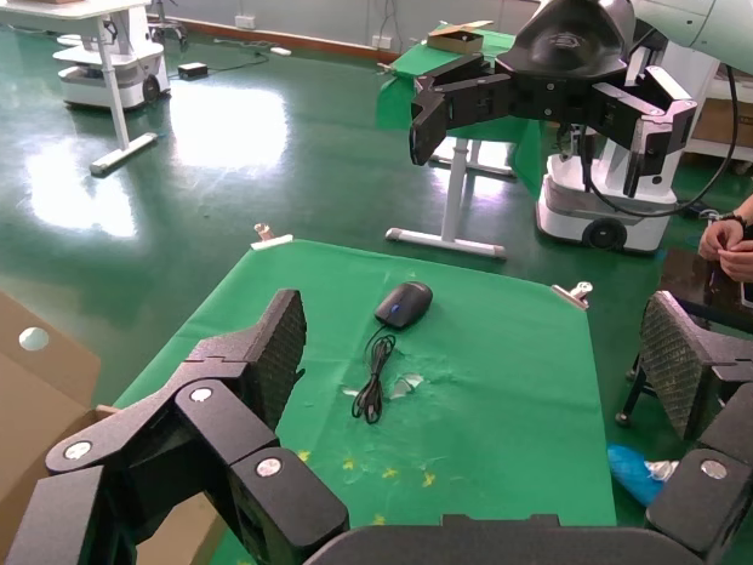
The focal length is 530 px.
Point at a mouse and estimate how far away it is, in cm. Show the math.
Pixel: (404, 306)
Edge pixels: (384, 326), (425, 284)
Size in pixels = √((425 - 384)² + (326 - 284)²) = 59 px
True size ≈ 9.5 cm
Depth = focal length · true size / size in pixels = 530 · 9.5 / 59 = 85.3 cm
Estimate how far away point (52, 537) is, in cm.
7.4
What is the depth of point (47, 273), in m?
1.876
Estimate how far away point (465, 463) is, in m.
0.608
